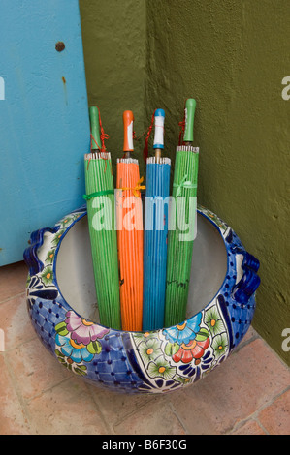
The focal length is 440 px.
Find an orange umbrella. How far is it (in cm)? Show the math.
Location: (130, 230)
Edge pixels: (126, 110), (132, 329)
Size in the image = √((132 − 126)² + (329 − 110)²) = 219 px
Real size ≈ 47.3 cm
Depth = focal length × real size ÷ size in the image = 440 × 47.3 ÷ 219 = 95.0 cm
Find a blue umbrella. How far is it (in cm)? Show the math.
Location: (156, 231)
Edge pixels: (152, 328), (160, 109)
Size in the image = √((160 − 152)² + (328 − 109)²) = 219 px
Real size ≈ 46.7 cm
Depth = focal length × real size ÷ size in the image = 440 × 46.7 ÷ 219 = 93.8 cm
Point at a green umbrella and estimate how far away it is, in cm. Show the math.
Location: (182, 225)
Edge pixels: (175, 323), (192, 99)
Size in the image = √((192 − 175)² + (323 − 99)²) = 225 px
Real size ≈ 48.1 cm
Depth = focal length × real size ÷ size in the image = 440 × 48.1 ÷ 225 = 94.1 cm
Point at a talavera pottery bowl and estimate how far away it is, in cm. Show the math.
Location: (139, 349)
Edge pixels: (28, 305), (253, 313)
Size in the image = √((253 − 28)² + (313 − 305)²) = 225 px
Real size ≈ 41.2 cm
Depth = focal length × real size ÷ size in the image = 440 × 41.2 ÷ 225 = 80.6 cm
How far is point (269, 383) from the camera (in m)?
0.97
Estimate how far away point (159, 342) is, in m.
0.76
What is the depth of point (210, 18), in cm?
89.1
